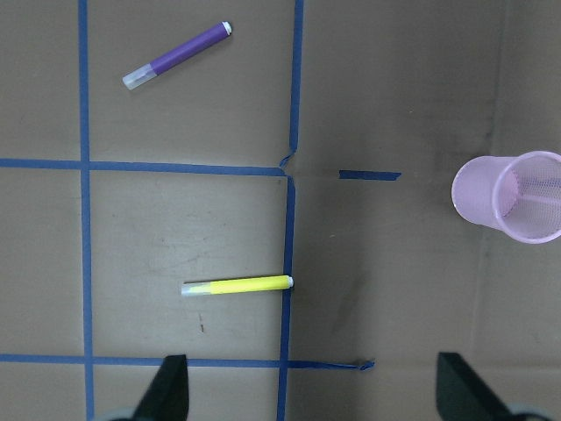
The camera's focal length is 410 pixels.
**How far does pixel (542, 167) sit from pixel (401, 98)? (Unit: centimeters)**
About 16.5 cm.

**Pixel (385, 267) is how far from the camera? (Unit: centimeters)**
About 49.7 cm.

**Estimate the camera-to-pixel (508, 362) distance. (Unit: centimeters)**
About 51.9 cm.

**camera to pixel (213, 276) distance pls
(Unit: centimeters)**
About 49.2 cm.

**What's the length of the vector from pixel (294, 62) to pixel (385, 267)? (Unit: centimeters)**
About 26.6 cm.

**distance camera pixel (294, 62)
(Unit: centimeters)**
About 46.4 cm.

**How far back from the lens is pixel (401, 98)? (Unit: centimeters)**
About 47.3 cm.

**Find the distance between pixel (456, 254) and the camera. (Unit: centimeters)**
About 49.8 cm.

